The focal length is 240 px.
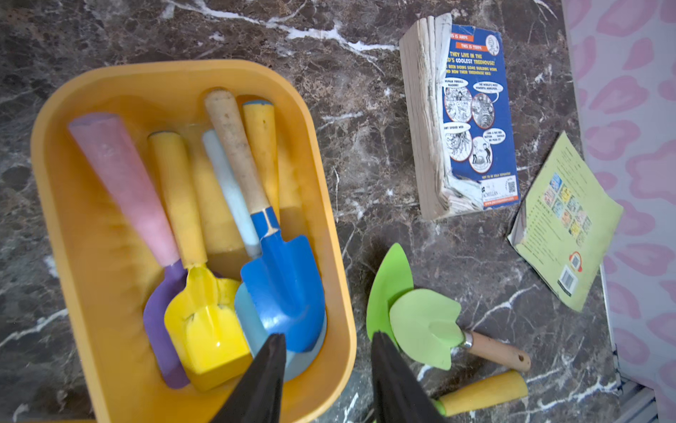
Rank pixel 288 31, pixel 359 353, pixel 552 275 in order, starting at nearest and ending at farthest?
pixel 288 31
pixel 359 353
pixel 552 275

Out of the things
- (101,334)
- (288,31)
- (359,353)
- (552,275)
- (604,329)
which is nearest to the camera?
(101,334)

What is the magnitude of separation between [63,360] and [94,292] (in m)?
0.088

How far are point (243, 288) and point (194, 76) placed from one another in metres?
0.147

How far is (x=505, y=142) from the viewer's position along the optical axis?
11.68 inches

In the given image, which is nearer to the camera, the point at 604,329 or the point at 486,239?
the point at 486,239

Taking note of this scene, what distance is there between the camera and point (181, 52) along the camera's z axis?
205 mm

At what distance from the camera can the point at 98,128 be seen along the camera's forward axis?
0.440ft

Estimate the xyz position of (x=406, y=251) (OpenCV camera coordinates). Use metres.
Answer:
(0.078, 0.042, 0.279)

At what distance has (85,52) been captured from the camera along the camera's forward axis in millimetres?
182

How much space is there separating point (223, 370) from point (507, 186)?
13.88 inches

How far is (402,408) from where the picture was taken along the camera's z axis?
0.065 meters

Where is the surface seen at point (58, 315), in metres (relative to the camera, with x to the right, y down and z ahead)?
(-0.215, 0.075, 0.176)

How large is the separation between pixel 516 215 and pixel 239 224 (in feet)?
1.174

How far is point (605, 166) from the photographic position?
43.3 cm

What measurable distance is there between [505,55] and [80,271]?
0.493 meters

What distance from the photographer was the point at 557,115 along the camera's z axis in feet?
1.220

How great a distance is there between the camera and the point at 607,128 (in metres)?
0.425

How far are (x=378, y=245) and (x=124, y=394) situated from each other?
0.230 metres

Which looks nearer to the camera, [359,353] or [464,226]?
[359,353]

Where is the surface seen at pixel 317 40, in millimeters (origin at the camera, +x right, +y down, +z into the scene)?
(-21, -165, 245)

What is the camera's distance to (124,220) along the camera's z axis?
18.3cm

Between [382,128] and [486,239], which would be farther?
[486,239]
